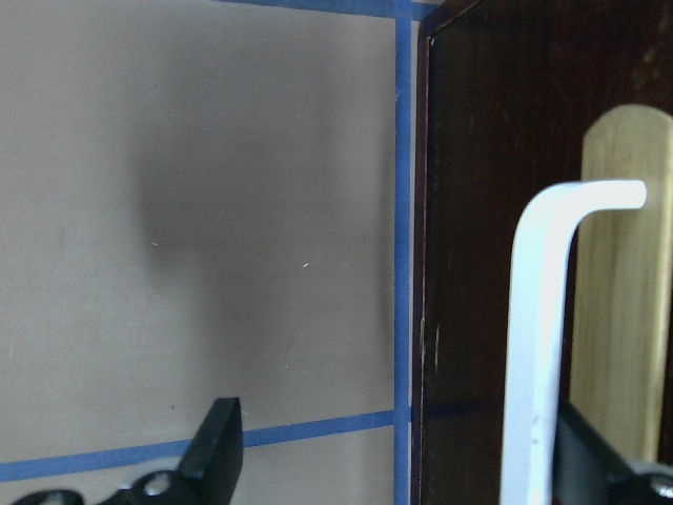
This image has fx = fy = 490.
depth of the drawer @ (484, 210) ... 22.5 cm
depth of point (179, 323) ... 25.9 cm
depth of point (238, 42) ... 25.3 cm
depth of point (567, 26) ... 17.6 cm
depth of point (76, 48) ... 23.2 cm
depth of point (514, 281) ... 14.1 cm
